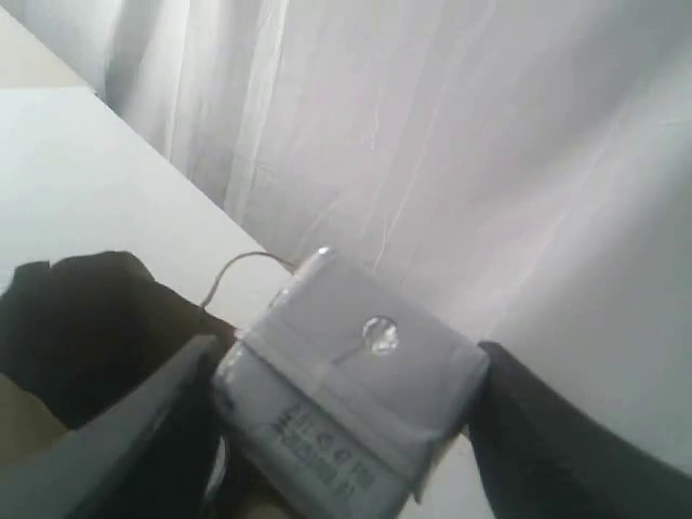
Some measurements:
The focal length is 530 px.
### Is the distance from the camera to the surface at <497, 337> greater than the distance to the surface at <353, 425>? Return JSON.
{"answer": true}

### distance camera the surface at <409, 142>
Report lengths in cm. Return JSON.
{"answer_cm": 76.9}

### I'm wondering how far the small white-blue carton at <347, 384> is from the surface at <185, 306>. Report lengths in cm. Return JSON.
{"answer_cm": 30.2}

### Which one is farther, camera-wise: the small white-blue carton at <347, 384> or the surface at <138, 252>? Return JSON.
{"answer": "surface at <138, 252>"}

### How far does the surface at <307, 345> lie from the point of view of this shot (cm)? Return JSON.
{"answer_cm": 9.7}

### Which is the more faraway one, the surface at <110, 97> or the surface at <185, 306>? Return JSON.
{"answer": "surface at <110, 97>"}

